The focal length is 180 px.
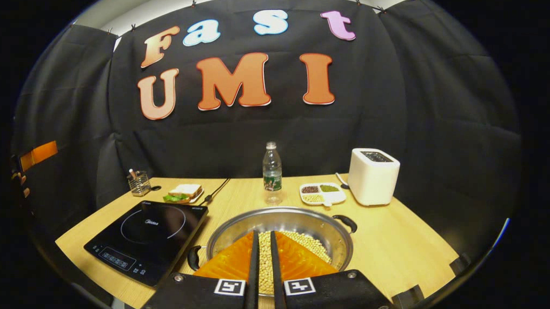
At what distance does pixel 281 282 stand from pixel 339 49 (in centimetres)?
104.0

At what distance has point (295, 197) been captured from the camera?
605 millimetres

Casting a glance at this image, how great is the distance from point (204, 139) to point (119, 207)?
0.576 m

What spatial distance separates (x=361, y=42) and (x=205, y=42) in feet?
2.889

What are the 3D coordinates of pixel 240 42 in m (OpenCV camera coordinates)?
(-0.162, -0.659, 0.706)

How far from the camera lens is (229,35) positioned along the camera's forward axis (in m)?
0.689

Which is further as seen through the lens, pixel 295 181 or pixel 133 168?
pixel 133 168

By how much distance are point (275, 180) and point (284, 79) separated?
0.562 meters

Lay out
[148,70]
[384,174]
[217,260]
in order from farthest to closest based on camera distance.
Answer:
[148,70]
[384,174]
[217,260]

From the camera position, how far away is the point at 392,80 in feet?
2.452

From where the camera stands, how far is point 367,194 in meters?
0.473

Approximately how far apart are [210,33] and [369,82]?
0.924m

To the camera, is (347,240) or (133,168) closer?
(347,240)

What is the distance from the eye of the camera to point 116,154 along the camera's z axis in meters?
0.778

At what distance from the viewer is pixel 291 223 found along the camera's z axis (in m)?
0.390

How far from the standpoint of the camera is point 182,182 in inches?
30.56

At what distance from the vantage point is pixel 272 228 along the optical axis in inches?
15.43

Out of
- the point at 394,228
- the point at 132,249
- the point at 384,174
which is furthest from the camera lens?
the point at 384,174

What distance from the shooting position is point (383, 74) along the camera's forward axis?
74.4 cm

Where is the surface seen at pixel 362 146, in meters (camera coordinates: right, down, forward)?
(0.478, -0.053, 0.860)

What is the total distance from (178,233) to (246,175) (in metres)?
0.583

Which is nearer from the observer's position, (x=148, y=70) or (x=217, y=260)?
(x=217, y=260)

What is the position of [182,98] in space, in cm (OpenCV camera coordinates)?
(-48.2, -34.1, 77.4)
